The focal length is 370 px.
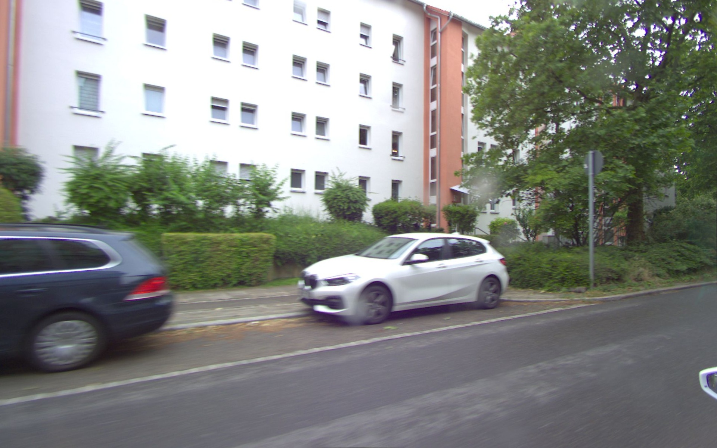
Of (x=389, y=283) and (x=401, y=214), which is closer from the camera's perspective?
(x=389, y=283)

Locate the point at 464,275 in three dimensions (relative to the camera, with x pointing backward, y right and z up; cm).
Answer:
(-692, 194, -89)

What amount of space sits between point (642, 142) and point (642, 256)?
3.06 m

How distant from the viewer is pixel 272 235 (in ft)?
37.5

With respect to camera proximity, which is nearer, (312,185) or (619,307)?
(619,307)

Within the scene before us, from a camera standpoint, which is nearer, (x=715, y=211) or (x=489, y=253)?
(x=489, y=253)

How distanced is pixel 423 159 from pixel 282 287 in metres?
13.8

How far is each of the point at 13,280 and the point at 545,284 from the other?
31.8ft

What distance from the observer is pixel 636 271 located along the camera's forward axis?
32.3 ft

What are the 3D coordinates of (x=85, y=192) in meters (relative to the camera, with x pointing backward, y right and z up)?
(-10.04, -7.53, 0.91)

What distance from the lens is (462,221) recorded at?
17.2 metres

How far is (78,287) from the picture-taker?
3.89 meters

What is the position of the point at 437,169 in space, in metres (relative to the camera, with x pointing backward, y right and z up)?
(-20.39, 4.24, 3.06)

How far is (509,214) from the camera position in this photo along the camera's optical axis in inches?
950

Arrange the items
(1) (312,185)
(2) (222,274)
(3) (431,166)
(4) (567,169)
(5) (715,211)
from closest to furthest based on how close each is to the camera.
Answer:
(4) (567,169), (2) (222,274), (5) (715,211), (1) (312,185), (3) (431,166)

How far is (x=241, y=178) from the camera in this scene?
13545 millimetres

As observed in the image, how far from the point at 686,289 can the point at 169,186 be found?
1392 centimetres

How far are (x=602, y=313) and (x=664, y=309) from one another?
1436 millimetres

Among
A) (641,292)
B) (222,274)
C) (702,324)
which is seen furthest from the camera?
(222,274)

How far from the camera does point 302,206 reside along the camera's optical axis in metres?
17.9

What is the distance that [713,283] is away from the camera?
10150 millimetres

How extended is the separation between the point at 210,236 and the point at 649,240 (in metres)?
14.3

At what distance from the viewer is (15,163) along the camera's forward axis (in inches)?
366
